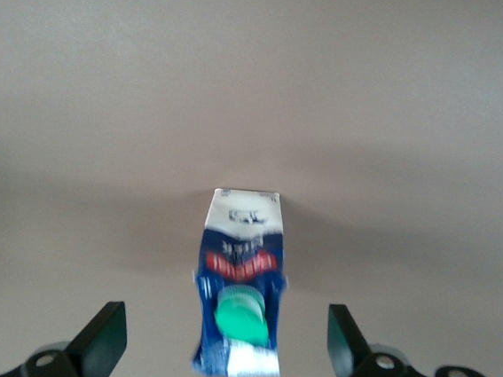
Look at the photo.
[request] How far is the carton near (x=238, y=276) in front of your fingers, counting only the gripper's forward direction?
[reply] 6.7 cm
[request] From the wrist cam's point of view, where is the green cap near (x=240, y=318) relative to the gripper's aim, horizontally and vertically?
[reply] 0.4 cm to the right; 2.7 cm down
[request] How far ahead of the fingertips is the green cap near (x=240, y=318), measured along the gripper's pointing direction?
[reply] 4.6 cm
